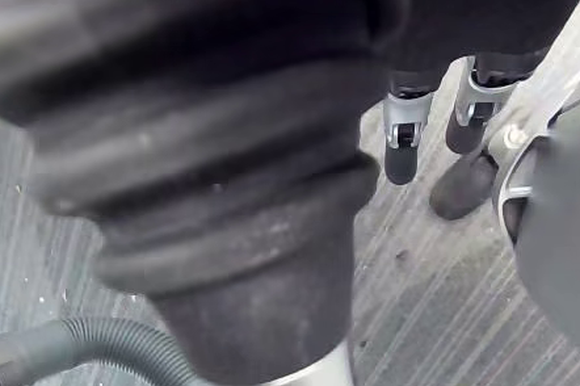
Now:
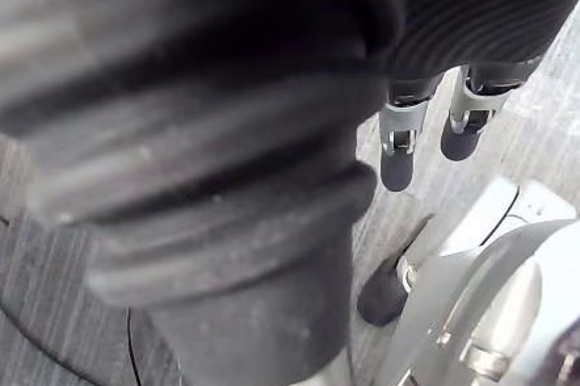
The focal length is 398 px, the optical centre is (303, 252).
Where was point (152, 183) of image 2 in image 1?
moved
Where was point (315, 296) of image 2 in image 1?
on the gripper
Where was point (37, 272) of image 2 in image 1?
hidden
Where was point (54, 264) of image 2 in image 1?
hidden
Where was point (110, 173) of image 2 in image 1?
moved
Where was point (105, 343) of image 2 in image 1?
hidden
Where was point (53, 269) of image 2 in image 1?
hidden
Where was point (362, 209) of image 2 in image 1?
on the gripper
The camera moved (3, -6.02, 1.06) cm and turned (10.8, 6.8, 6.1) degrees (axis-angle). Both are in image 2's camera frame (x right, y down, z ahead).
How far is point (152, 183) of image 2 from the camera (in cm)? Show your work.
Match in image 1: it moved, so can't triangulate
Depth by eye ≈ 4.8 cm
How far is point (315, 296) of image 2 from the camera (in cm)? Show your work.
Match in image 1: it moves with the camera, so can't triangulate
Depth by eye ≈ 5.8 cm
